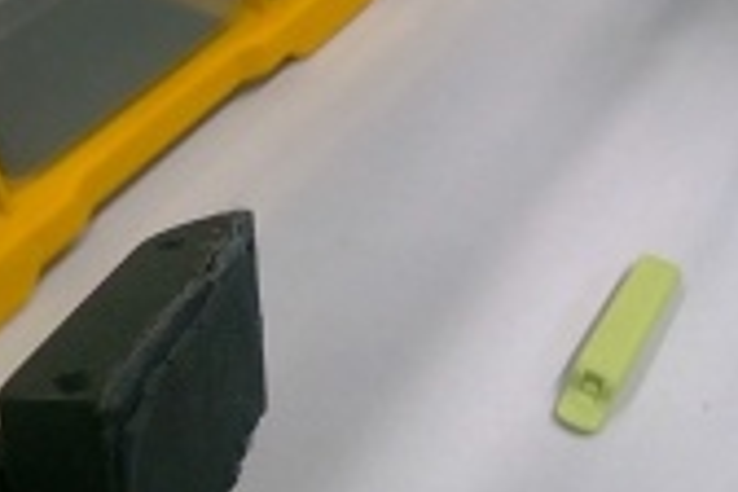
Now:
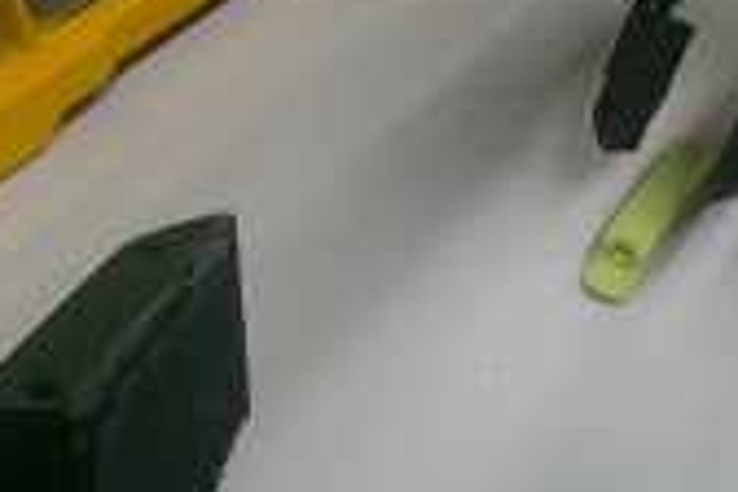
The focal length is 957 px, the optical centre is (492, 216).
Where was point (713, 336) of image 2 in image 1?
[683, 461]
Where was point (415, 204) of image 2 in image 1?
[389, 339]
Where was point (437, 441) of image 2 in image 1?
out of view
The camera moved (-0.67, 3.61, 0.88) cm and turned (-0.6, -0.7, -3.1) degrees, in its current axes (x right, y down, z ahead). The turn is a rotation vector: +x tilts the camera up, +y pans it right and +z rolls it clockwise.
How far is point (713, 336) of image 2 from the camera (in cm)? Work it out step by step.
In image 1: (683, 461)
Lens distortion: small
With the camera's turn undone = (683, 461) rotated by (0.6, 0.7, 3.1) degrees = (681, 461)
Parallax in y = 461 - 336 = 125 px
Pixels from centre = 461 - 216 = 245 px
Depth = (focal length * move down - pixels from centre * move ahead) / parallax = (957 * 3.61 - 245 * 0.88) / 125 = (3454.77 - 215.6) / 125 = 3239.17 / 125 = 25.9 cm
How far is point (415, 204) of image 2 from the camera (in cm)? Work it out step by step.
In image 1: (389, 339)
Lens distortion: small
With the camera's turn undone = (389, 339) rotated by (0.6, 0.7, 3.1) degrees = (395, 323)
Parallax in y = 323 - 204 = 119 px
Pixels from centre = 323 - 216 = 107 px
Depth = (focal length * move down - pixels from centre * move ahead) / parallax = (957 * 3.61 - 107 * 0.88) / 119 = (3454.77 - 94.16) / 119 = 3360.61 / 119 = 28.2 cm
